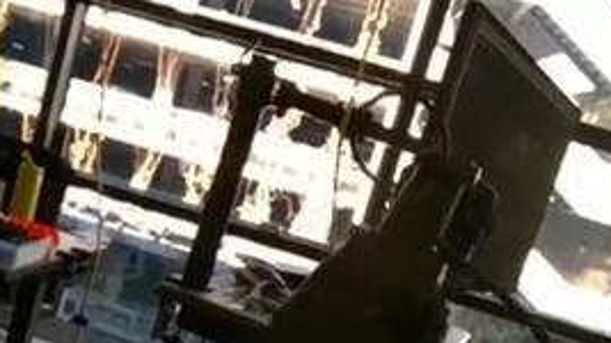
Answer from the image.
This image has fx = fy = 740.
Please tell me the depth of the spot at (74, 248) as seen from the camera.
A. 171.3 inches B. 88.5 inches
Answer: B
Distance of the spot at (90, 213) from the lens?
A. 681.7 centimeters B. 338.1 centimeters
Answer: B
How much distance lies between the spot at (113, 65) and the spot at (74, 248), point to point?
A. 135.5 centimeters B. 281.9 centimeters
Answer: A
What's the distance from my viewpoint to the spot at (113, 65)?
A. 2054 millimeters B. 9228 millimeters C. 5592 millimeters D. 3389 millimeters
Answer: D
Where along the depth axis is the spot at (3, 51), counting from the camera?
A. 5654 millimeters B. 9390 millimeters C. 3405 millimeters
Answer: C
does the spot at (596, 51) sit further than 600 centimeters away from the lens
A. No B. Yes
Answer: A
